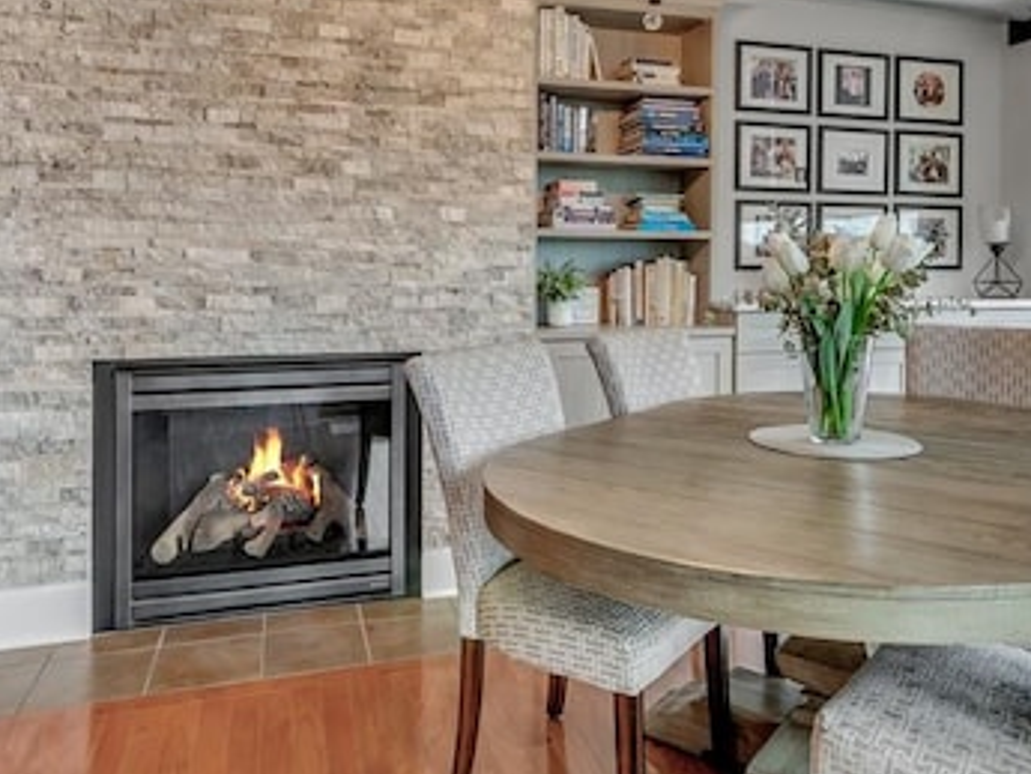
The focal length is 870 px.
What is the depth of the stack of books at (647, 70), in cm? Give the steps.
Edge pixels: (613, 73), (682, 78)
Real span ≈ 30.0 cm
Span in pixels = √((682 - 613)² + (78 - 73)²) = 69 px
Distance from the camera = focal length × real span / span in pixels = 870 × 30.0 / 69 = 378.3 cm
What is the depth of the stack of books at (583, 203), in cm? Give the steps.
Edge pixels: (539, 213), (617, 213)
Real span ≈ 32.8 cm
Span in pixels = 617 - 539 = 78 px
Distance from the camera = focal length × real span / span in pixels = 870 × 32.8 / 78 = 365.8 cm
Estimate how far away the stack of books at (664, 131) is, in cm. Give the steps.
Edge pixels: (619, 127), (706, 127)
Real span ≈ 37.4 cm
Span in pixels = 706 - 619 = 87 px
Distance from the camera = focal length × real span / span in pixels = 870 × 37.4 / 87 = 374.0 cm
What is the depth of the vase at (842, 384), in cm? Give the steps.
Edge pixels: (839, 340), (829, 445)
Real span ≈ 23.4 cm
Span in pixels = √((839 - 829)² + (445 - 340)²) = 105 px
Distance from the camera = focal length × real span / span in pixels = 870 × 23.4 / 105 = 193.9 cm
